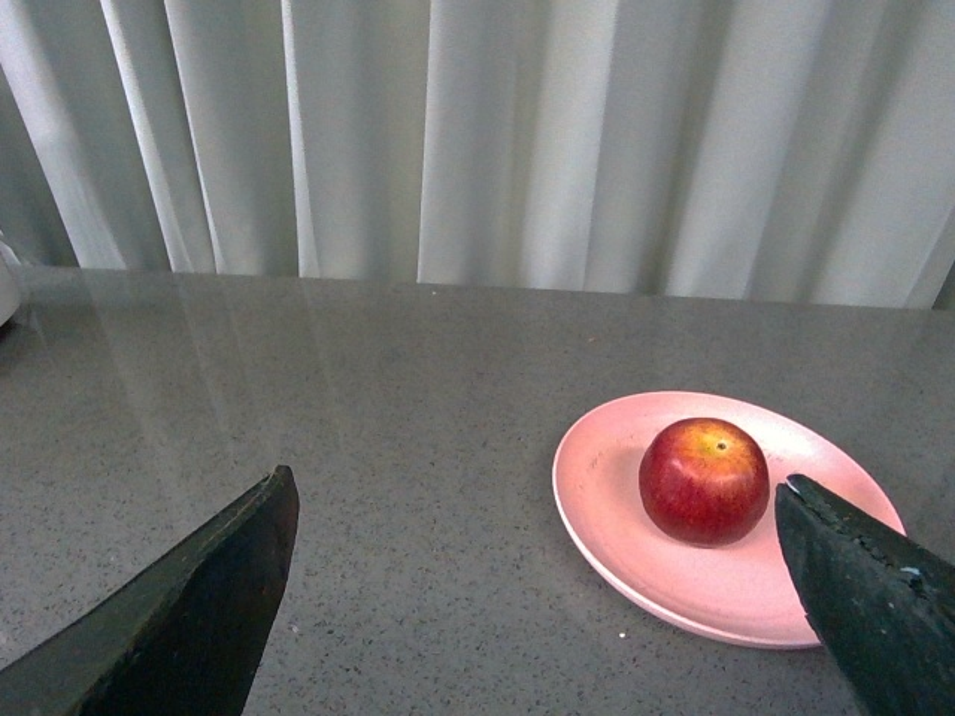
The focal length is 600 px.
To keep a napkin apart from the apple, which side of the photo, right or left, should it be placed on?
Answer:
left
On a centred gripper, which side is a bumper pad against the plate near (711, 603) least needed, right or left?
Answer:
left
